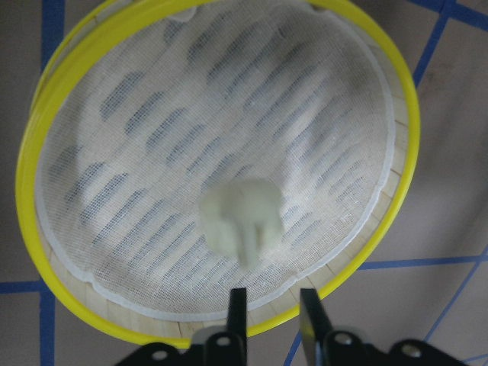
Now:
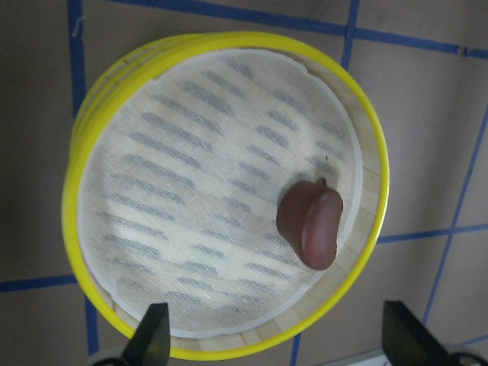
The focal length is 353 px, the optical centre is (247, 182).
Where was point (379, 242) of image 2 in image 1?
[403, 266]
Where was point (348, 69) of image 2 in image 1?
[431, 58]
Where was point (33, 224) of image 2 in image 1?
out of view
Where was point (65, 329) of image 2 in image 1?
[16, 341]
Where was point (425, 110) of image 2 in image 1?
out of view
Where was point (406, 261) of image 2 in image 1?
[424, 286]
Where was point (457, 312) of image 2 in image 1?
[457, 336]
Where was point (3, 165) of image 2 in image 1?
out of view
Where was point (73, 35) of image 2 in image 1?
out of view
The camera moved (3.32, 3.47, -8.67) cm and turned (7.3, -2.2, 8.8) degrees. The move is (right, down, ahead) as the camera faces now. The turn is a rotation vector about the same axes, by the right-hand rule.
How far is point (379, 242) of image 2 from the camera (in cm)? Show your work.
Match in image 1: (403, 266)
Lens distortion: small
Corrected for the turn = (403, 266) rotated by (-7.3, 2.2, -8.8) degrees = (441, 289)
Disparity in x = 441 − 379 = 62 px
Pixels from centre = 441 − 247 = 194 px
Depth = (focal length × move right − pixels from centre × move ahead) / disparity = (353 × 3.32 − 194 × (-8.67)) / 62 = (1171.96 − (-1681.98)) / 62 = 2853.94 / 62 = 46.0 cm
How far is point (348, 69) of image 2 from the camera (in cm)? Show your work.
Match in image 1: (431, 58)
Lens distortion: small
Corrected for the turn = (431, 58) rotated by (-7.3, 2.2, -8.8) degrees = (423, 78)
Disparity in x = 423 − 348 = 75 px
Pixels from centre = 423 − 247 = 176 px
Depth = (focal length × move right − pixels from centre × move ahead) / disparity = (353 × 3.32 − 176 × (-8.67)) / 75 = (1171.96 − (-1525.92)) / 75 = 2697.88 / 75 = 36.0 cm
